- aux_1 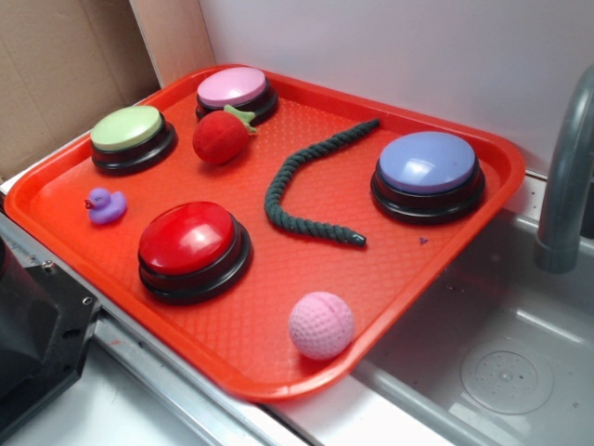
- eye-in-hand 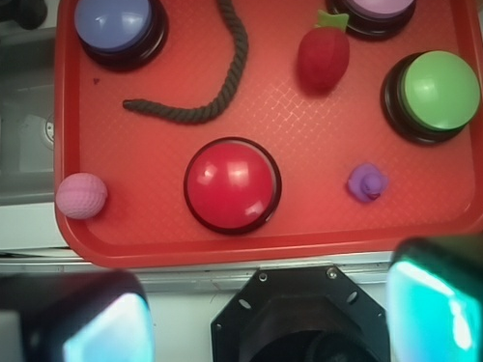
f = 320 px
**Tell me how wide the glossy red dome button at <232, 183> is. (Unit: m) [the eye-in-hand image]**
0.079 m

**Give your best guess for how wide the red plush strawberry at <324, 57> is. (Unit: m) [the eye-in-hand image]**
0.045 m

